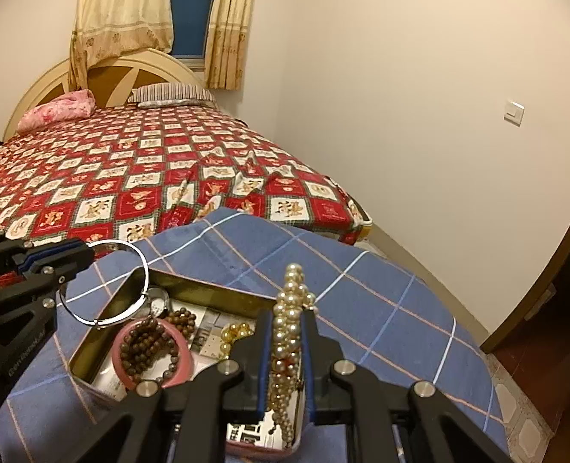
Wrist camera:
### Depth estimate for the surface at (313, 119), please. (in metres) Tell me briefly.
Depth: 1.97 meters.

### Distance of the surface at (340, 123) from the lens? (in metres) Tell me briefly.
Its depth is about 1.72 meters.

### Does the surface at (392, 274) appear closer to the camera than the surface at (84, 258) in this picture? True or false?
false

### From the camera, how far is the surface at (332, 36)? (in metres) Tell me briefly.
It's 1.57 meters away.

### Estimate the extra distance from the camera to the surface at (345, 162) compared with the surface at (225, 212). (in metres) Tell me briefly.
It's 1.35 meters farther away.

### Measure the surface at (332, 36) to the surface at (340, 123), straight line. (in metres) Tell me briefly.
0.74 meters or so.

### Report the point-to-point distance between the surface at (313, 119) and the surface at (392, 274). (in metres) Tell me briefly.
Roughly 1.85 meters in a straight line.

